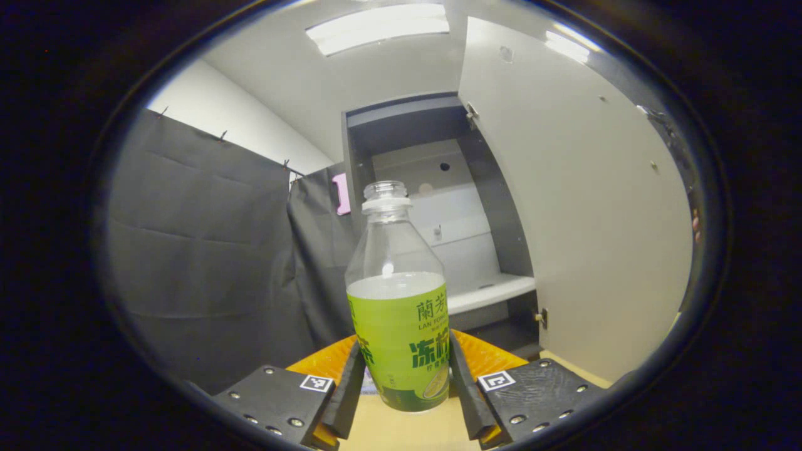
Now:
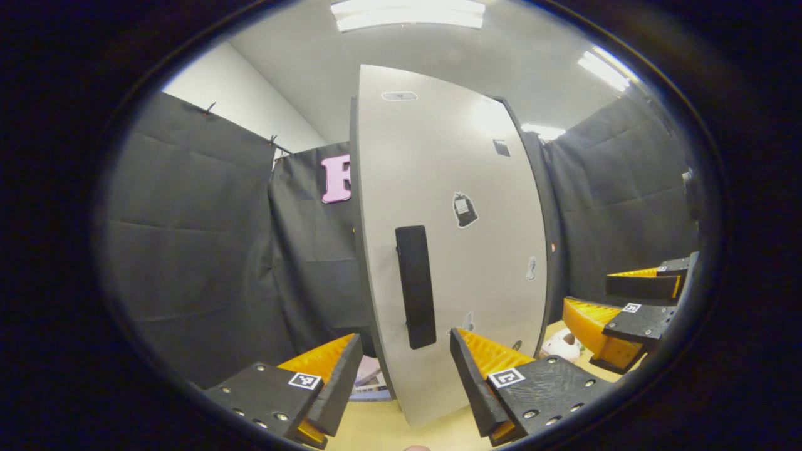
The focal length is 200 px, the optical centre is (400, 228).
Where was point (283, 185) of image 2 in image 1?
[300, 203]
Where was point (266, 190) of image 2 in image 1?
[285, 208]
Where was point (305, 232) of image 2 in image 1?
[326, 242]
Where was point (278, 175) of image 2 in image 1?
[295, 194]
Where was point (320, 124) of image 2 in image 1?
[326, 147]
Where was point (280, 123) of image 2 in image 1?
[290, 149]
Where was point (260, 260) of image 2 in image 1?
[284, 270]
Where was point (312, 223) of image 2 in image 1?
[330, 234]
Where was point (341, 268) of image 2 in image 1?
hidden
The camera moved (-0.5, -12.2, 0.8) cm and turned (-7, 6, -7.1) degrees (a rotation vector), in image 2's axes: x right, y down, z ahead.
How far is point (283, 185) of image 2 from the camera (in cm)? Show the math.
Same point in image 1: (300, 203)
Lens distortion: too large to triangulate
Depth ≈ 113.8 cm
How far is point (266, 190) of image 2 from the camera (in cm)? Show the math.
Same point in image 1: (285, 208)
Lens distortion: too large to triangulate
Depth ≈ 107.7 cm
